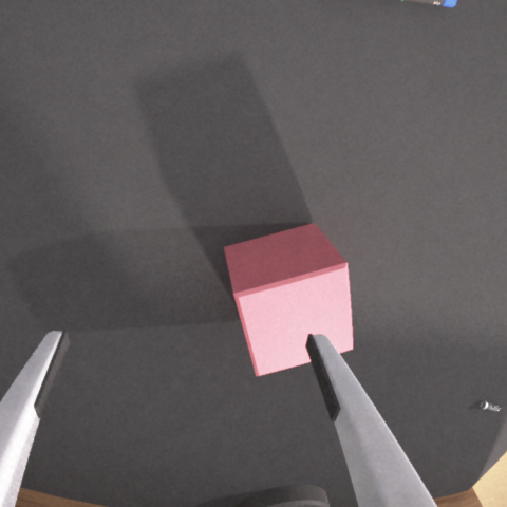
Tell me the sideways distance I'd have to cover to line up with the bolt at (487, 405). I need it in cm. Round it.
26 centimetres to the right.
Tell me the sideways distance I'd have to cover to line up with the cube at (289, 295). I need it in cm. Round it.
4 centimetres to the right.
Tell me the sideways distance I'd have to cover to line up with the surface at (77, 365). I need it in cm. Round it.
7 centimetres to the left.
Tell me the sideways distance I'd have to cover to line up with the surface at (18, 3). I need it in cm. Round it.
7 centimetres to the left.
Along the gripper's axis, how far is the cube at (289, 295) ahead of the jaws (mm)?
32 millimetres.
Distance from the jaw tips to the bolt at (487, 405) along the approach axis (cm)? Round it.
6 centimetres.
